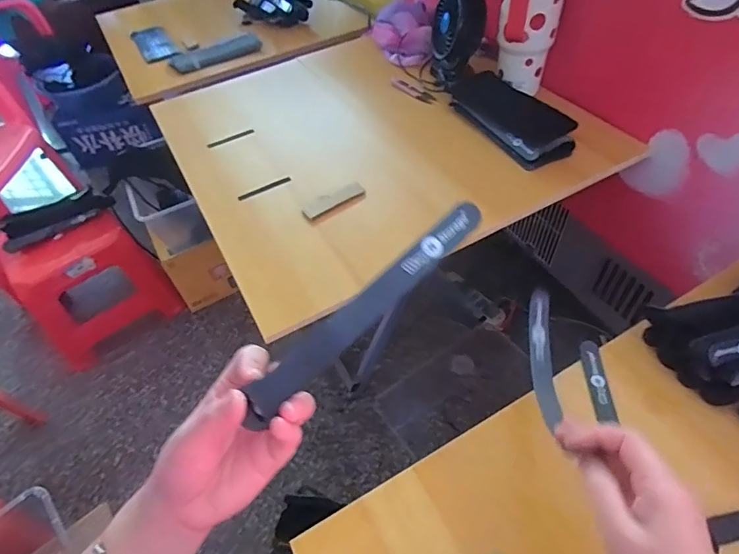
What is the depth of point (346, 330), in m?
0.283
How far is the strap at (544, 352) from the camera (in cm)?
41.3
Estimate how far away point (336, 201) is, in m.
0.598
